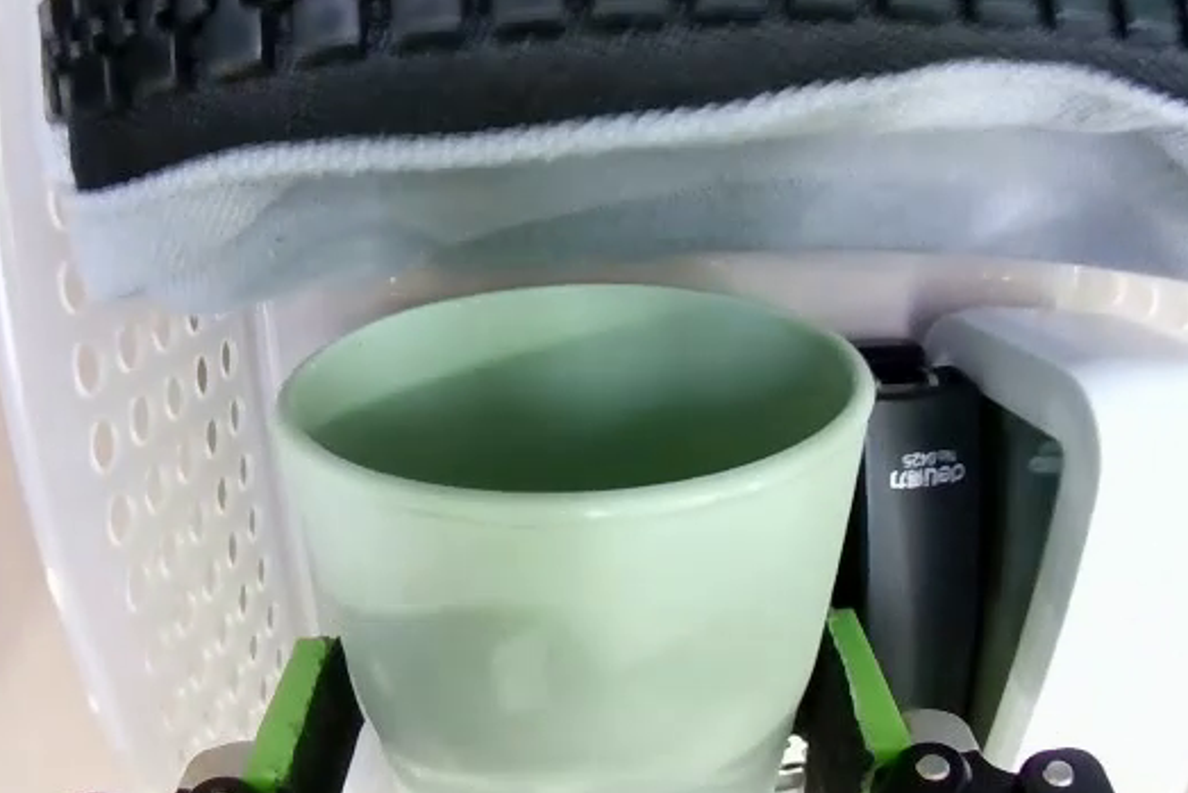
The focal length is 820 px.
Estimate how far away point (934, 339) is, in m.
0.164
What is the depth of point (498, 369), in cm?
13.1
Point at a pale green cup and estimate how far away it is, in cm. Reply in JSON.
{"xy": [473, 441], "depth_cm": 13.4}
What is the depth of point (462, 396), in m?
0.131
